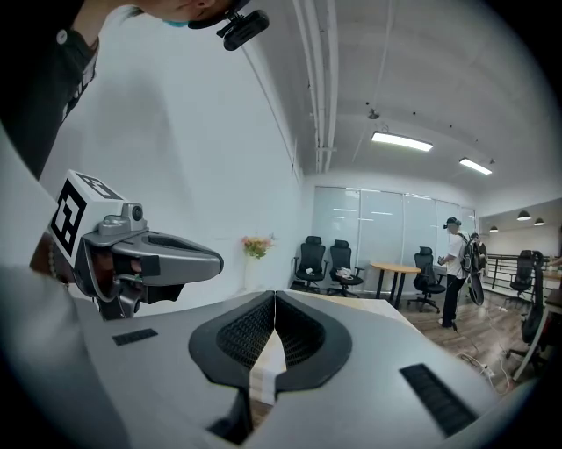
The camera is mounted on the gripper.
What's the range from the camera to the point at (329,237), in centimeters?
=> 283.4 cm
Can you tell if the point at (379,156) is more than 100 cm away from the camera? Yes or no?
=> yes
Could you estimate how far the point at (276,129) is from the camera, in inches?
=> 43.5 in
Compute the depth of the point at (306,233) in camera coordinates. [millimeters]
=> 2917 mm
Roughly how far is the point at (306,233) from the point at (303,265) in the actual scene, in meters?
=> 0.702 m
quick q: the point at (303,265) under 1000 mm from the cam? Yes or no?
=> no
